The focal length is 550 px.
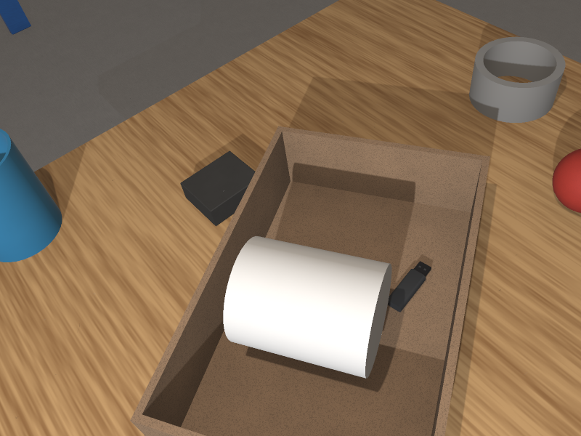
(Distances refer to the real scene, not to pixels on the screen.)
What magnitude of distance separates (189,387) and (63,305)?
0.561 ft

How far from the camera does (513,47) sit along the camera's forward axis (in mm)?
632

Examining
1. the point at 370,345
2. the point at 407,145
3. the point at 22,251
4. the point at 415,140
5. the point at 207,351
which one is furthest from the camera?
the point at 415,140

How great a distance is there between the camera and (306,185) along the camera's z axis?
1.913ft

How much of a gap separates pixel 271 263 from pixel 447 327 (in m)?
0.171

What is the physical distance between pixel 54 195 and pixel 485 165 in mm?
463

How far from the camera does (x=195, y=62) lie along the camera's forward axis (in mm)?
2379

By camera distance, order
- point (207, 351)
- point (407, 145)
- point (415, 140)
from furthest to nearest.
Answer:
point (415, 140)
point (407, 145)
point (207, 351)

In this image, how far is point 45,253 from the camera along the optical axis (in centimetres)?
56.9

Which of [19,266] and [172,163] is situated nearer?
[19,266]

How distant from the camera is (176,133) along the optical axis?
26.23 inches

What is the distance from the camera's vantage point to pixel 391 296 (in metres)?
0.477

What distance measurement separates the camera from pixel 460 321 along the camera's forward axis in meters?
0.386

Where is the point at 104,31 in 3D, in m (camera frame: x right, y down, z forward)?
(-0.897, -0.897, 2.632)

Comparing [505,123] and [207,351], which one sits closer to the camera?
[207,351]

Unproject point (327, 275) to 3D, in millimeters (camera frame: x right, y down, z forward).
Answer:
(26, 41, 384)

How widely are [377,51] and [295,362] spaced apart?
0.445 m

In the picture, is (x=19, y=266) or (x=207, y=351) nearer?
(x=207, y=351)

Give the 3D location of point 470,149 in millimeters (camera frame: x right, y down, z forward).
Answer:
(195, -74, 593)

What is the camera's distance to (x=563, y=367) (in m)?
0.433

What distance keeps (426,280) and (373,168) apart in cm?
11.9

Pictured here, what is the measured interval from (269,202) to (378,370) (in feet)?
0.624

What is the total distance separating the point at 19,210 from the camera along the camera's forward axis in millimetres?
530
